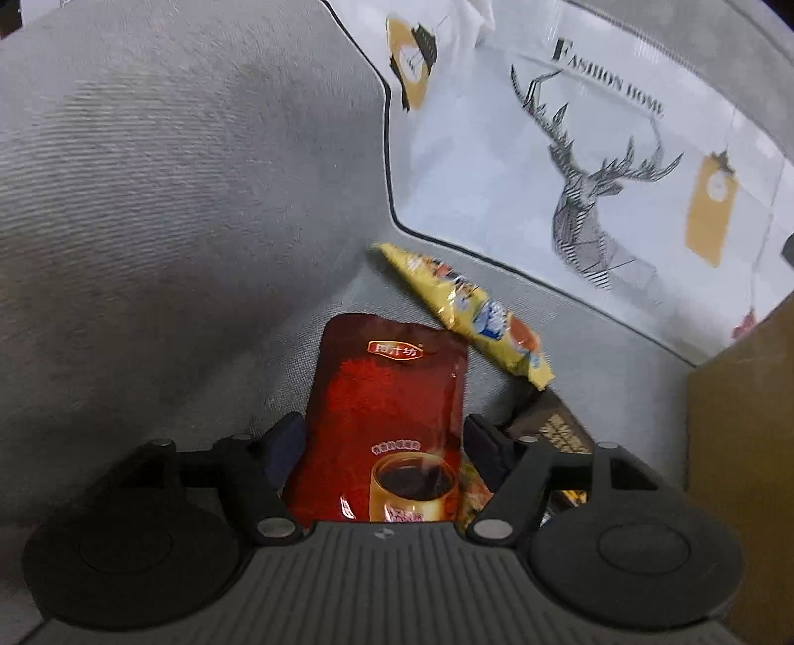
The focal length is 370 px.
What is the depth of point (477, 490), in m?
0.158
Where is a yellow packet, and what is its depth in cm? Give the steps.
Location: (461, 305)
Endpoints: (451, 330), (481, 288)
Span in the image = sqrt((481 - 451)**2 + (330 - 288)**2) = 52 px
True span ~ 2.8 cm
Depth = focal length * true span / span in the image = 370 * 2.8 / 52 = 19.9 cm
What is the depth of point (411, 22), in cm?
16.2
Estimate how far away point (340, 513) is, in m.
0.143
